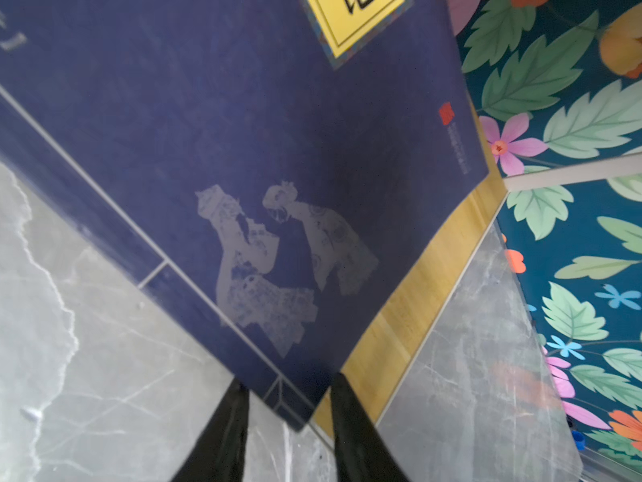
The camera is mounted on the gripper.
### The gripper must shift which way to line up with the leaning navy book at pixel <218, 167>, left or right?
Left

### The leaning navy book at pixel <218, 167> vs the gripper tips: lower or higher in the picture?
Higher

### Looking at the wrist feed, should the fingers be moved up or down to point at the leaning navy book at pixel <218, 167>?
Up

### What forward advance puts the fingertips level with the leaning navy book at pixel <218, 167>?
1.7 centimeters

